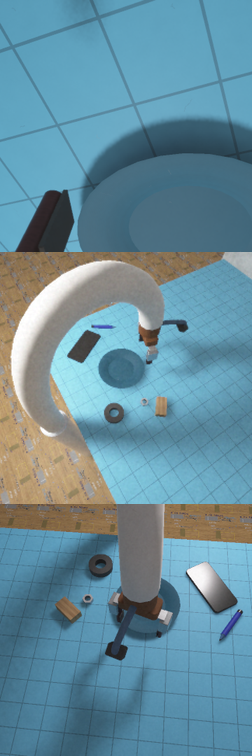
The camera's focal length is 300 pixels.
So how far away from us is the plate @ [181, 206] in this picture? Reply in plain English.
Along the camera's viewing axis, the plate @ [181, 206] is 9 inches out.
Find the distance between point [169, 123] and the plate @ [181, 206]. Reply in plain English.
The distance separating point [169, 123] and the plate @ [181, 206] is roughly 3 inches.
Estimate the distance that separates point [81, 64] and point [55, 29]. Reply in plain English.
Point [81, 64] and point [55, 29] are 1 inch apart.
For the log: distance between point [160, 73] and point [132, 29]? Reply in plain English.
The direct distance between point [160, 73] and point [132, 29] works out to 1 inch.
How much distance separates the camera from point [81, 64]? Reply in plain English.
Point [81, 64] appears at a camera distance of 7 inches.
